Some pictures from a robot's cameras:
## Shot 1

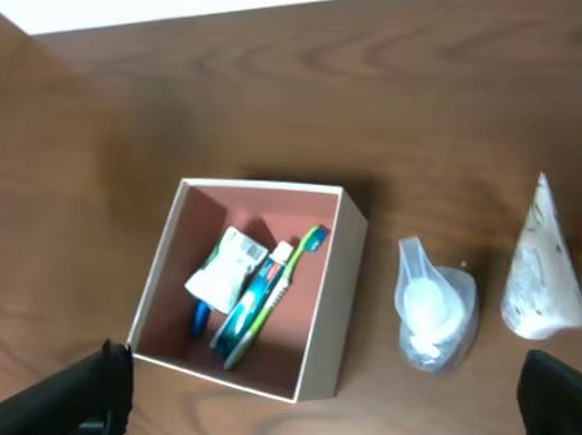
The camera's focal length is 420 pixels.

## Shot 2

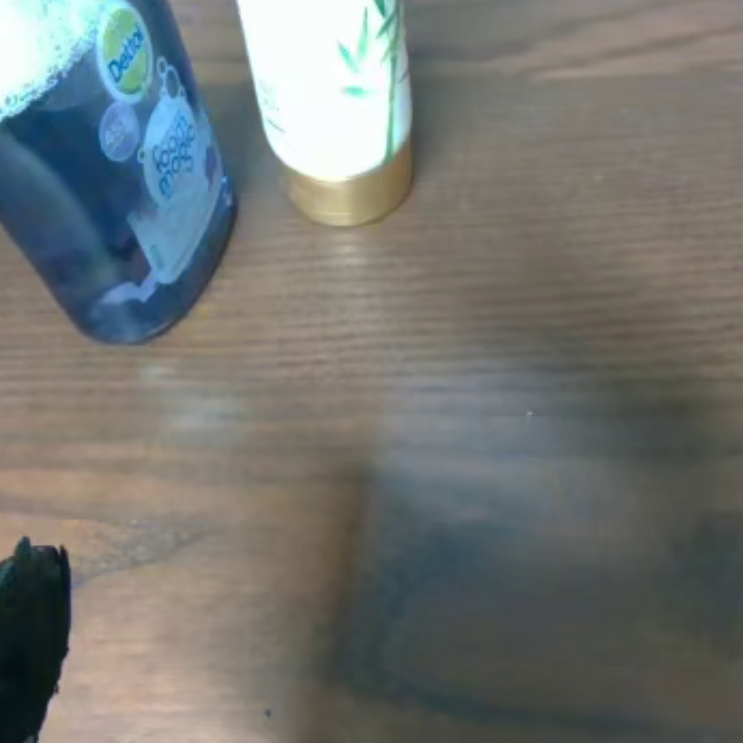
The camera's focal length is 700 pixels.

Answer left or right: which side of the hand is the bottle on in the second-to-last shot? Right.
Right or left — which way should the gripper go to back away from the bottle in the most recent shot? Right.
